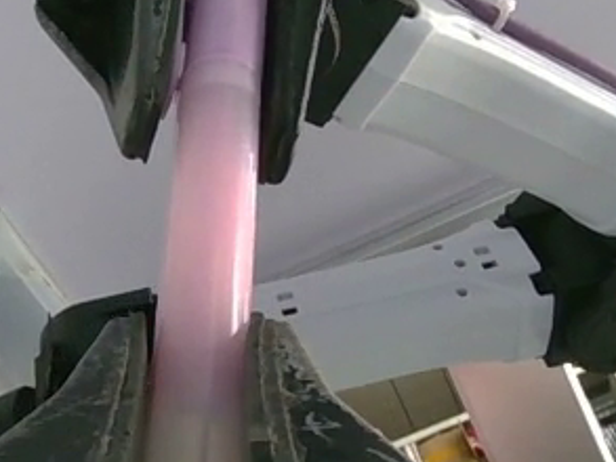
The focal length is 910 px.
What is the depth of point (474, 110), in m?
0.369
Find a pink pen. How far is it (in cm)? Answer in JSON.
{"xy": [211, 225], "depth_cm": 14.2}
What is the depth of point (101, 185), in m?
0.781
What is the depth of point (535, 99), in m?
0.371
